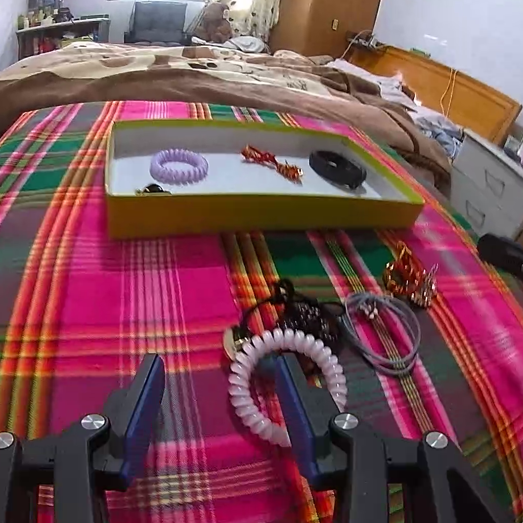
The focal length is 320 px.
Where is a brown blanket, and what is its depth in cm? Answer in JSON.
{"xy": [87, 70], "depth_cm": 70.1}
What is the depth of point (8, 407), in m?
0.109
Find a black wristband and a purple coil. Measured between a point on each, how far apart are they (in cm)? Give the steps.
Black wristband: pixel (338, 170), depth ~ 29.3 cm
Purple coil: pixel (198, 165), depth ~ 27.1 cm
Difference across the image ~ 14.0 cm
Depth difference = 29.3 - 27.1 = 2.2 cm
Distance = sqrt(difference across the image**2 + depth difference**2) = sqrt(14.0**2 + 2.2**2) = 14.2 cm
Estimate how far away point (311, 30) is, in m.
1.674
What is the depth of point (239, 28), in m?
2.152
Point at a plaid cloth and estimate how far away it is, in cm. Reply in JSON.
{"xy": [16, 315], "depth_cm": 14.4}
